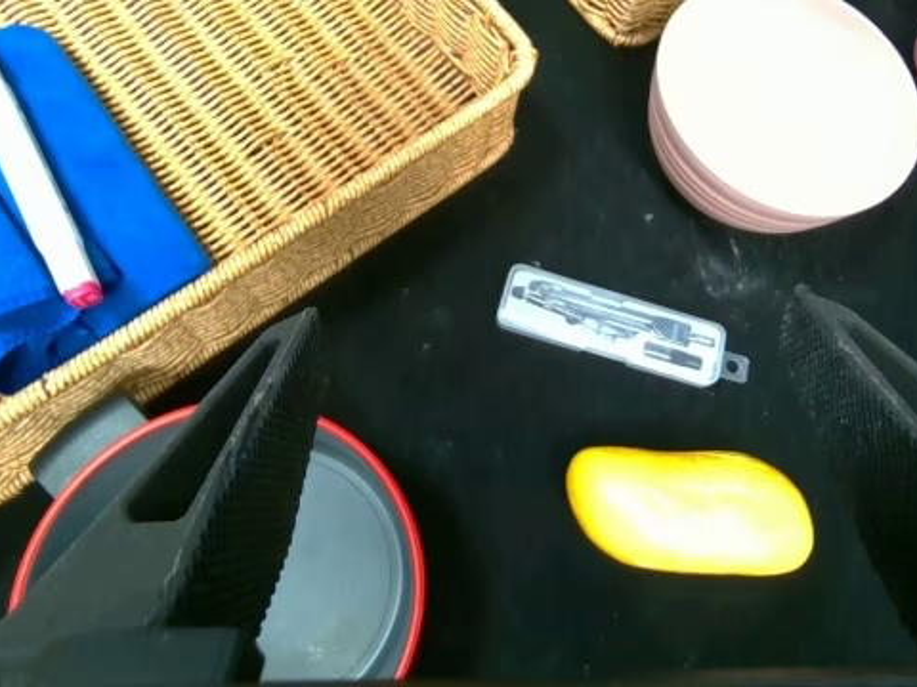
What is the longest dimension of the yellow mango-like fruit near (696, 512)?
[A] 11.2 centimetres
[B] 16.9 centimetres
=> [A]
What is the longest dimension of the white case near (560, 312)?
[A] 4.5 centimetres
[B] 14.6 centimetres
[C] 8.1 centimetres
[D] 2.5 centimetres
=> [B]
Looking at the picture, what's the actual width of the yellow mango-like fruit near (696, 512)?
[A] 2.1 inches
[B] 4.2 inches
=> [A]
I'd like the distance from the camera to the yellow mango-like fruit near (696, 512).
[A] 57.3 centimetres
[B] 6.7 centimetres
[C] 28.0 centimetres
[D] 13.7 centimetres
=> [C]
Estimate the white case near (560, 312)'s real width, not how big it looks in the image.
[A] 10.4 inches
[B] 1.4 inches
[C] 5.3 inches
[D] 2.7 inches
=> [B]
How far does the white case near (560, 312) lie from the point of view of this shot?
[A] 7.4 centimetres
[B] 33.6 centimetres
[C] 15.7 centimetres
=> [B]
